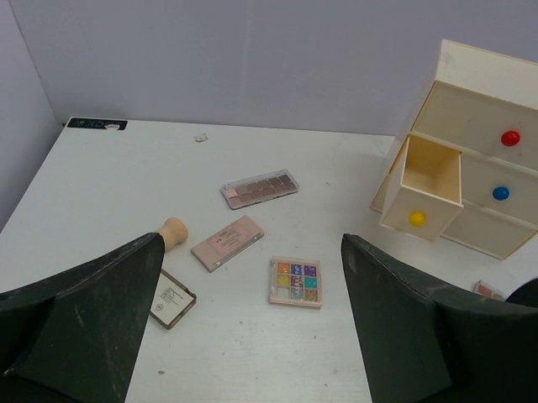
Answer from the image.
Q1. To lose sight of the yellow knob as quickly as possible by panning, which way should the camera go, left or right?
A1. left

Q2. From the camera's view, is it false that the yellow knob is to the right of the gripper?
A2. no

